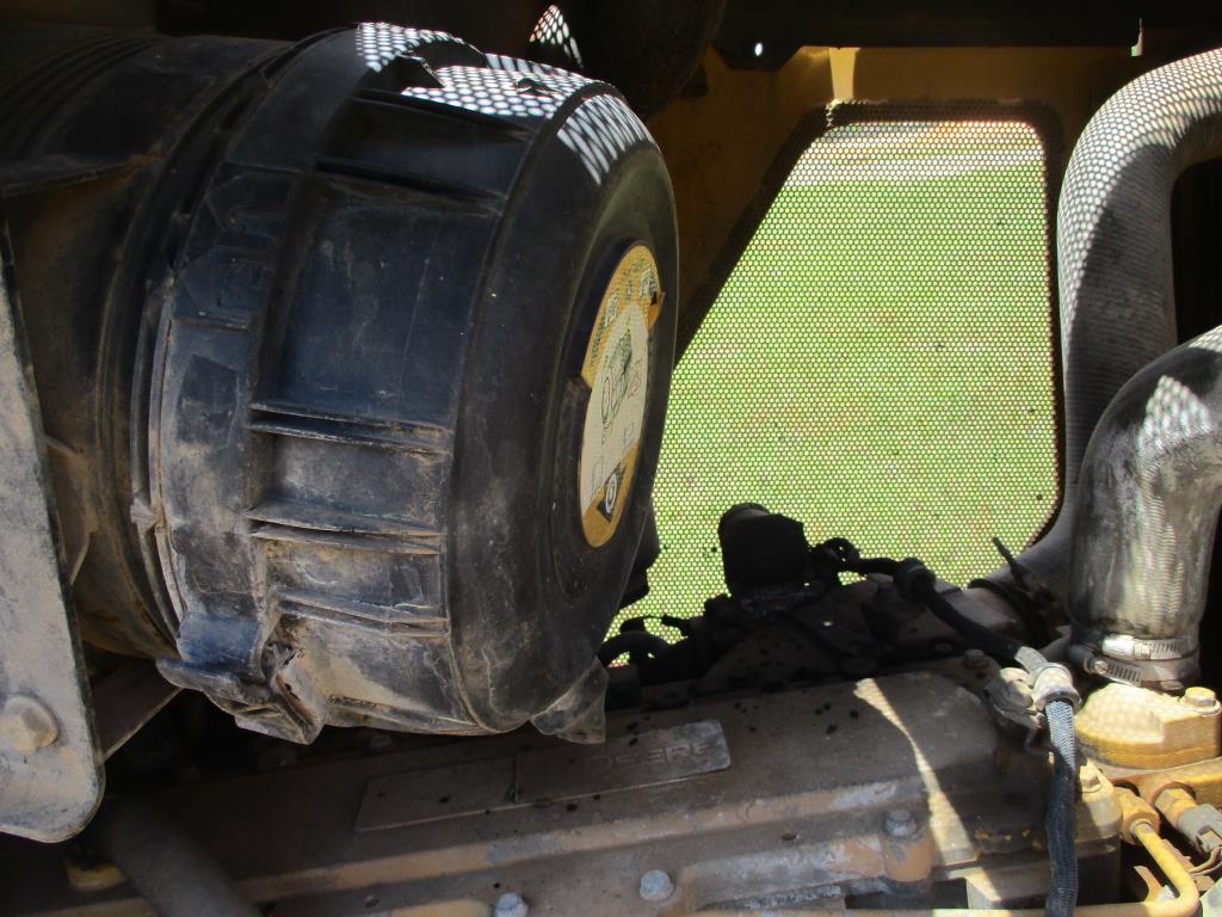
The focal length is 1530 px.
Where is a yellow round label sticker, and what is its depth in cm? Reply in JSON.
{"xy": [617, 393], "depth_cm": 83.2}
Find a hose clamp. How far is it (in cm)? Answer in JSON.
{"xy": [1137, 659], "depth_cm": 100.3}
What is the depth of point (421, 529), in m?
0.70
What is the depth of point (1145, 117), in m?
1.12
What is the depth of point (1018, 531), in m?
1.48
